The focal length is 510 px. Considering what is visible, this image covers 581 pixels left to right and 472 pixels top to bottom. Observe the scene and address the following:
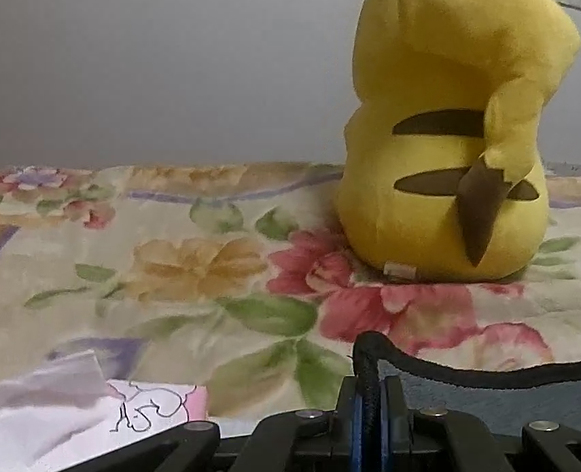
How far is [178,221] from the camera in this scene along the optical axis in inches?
24.15

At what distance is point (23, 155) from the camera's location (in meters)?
1.490

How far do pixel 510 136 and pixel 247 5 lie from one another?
3.670ft

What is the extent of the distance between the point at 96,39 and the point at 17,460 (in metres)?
1.431

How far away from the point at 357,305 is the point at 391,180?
0.126 meters

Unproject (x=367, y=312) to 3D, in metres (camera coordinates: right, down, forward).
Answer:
(0.067, 0.067, 0.436)

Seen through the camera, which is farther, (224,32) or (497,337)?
(224,32)

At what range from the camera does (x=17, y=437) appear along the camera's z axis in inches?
7.17

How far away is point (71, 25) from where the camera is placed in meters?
1.325

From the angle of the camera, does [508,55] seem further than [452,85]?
No

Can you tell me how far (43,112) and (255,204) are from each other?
113.4 centimetres

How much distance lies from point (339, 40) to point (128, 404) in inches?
51.83

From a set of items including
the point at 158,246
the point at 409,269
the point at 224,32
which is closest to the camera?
the point at 409,269

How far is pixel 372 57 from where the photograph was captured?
50.5cm

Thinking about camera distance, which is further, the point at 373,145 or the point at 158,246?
the point at 158,246

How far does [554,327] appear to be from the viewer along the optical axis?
42.7 centimetres

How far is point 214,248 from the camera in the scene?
1.841 feet

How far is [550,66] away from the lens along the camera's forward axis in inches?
15.55

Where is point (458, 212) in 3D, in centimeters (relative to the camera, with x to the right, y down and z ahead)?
(15.1, -2.2, 43.9)

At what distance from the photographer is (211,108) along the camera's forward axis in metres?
1.445

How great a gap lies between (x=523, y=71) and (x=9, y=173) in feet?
2.287

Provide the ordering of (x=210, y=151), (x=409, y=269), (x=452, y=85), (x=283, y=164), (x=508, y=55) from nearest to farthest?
(x=508, y=55) → (x=452, y=85) → (x=409, y=269) → (x=283, y=164) → (x=210, y=151)

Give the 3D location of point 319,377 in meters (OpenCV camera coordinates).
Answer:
(0.020, 0.106, 0.369)
